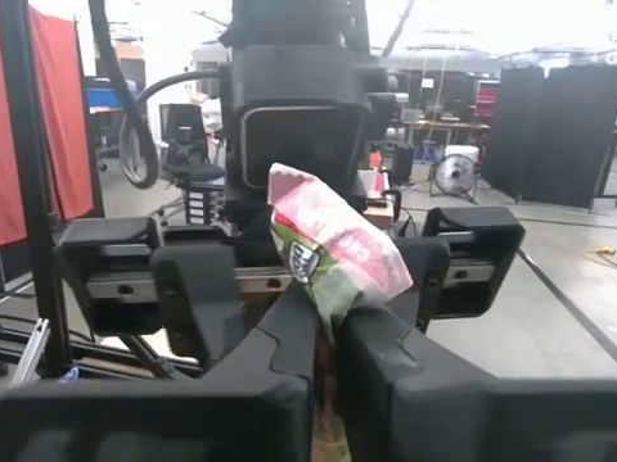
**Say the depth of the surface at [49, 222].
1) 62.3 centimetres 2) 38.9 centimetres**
1

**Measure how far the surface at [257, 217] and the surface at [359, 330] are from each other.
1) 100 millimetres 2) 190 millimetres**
1

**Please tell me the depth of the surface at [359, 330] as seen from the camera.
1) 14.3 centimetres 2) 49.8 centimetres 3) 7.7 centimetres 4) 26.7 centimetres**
3

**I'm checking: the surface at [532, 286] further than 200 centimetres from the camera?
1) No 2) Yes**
2

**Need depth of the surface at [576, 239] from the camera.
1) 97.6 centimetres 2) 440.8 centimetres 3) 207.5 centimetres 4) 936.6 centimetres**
2

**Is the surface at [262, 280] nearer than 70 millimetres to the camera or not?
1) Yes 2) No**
2

